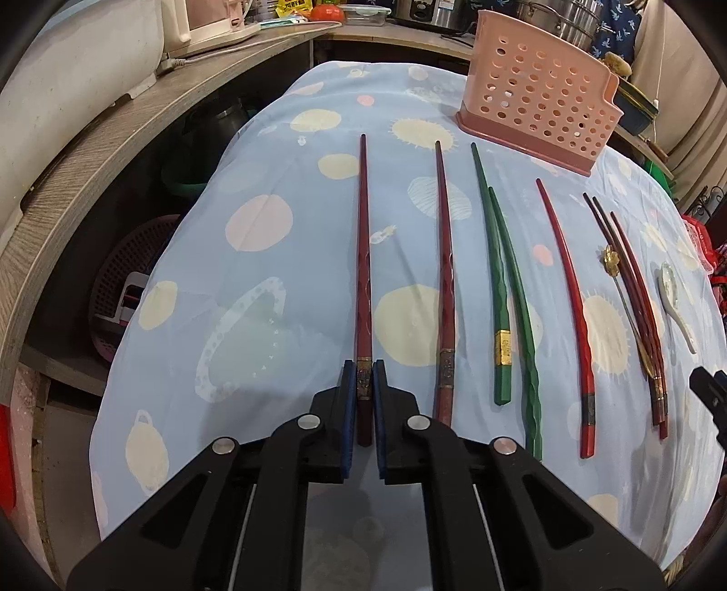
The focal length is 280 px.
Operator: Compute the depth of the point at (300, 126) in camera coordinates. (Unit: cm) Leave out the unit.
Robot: 23.4
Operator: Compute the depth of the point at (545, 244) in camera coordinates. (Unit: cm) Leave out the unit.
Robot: 17.8
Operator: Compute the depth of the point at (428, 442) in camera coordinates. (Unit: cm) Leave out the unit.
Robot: 6.6
